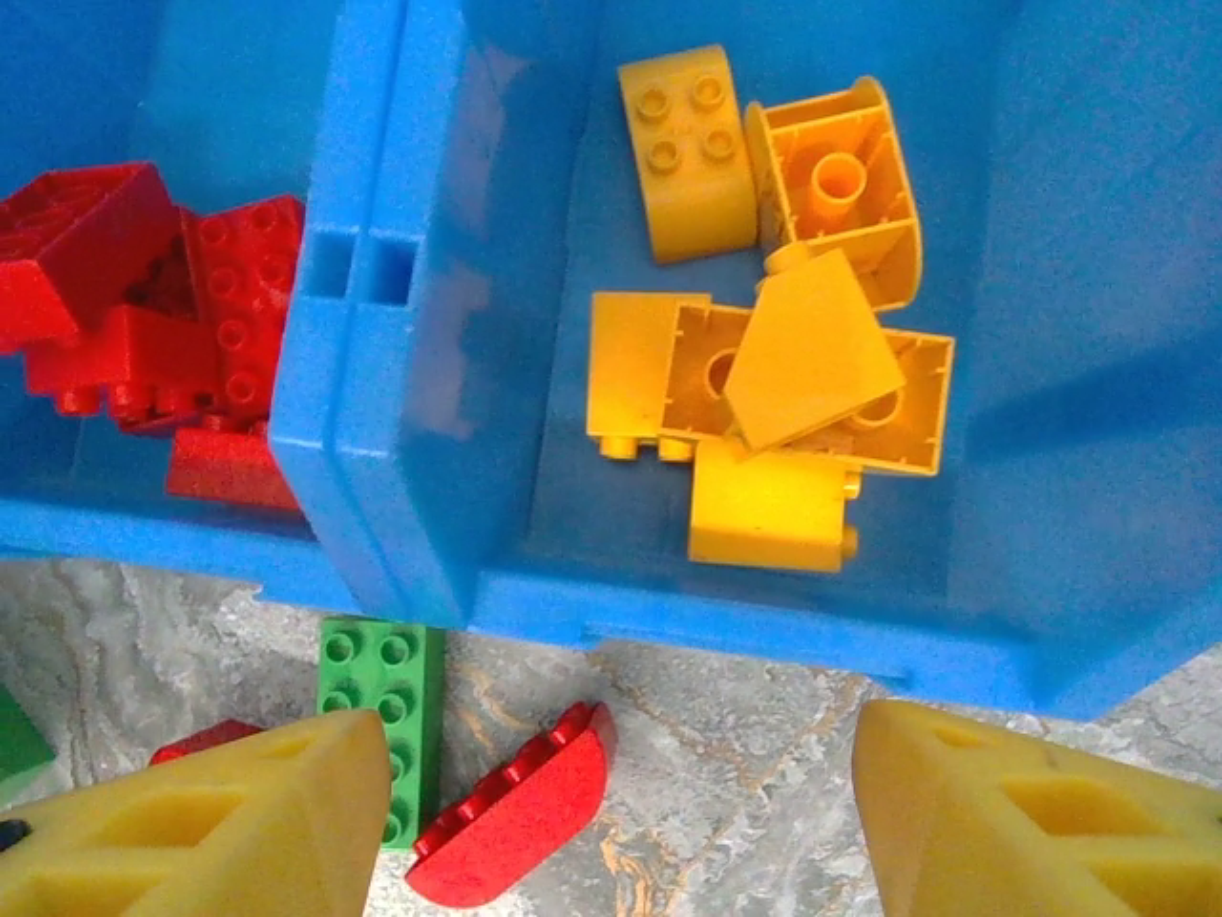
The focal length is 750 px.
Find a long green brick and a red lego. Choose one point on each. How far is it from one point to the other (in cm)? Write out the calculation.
Long green brick: pixel (379, 667), depth ≈ 21.1 cm
Red lego: pixel (537, 801), depth ≈ 19.2 cm
Difference in the image plane ≈ 5.5 cm
Depth difference = 21.1 − 19.2 = 1.9 cm
Total distance = √(difference in the image plane² + depth difference²) = √(5.5² + 1.9²) = 5.8 cm
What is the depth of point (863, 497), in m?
0.22
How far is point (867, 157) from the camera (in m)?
0.19
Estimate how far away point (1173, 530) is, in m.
0.13
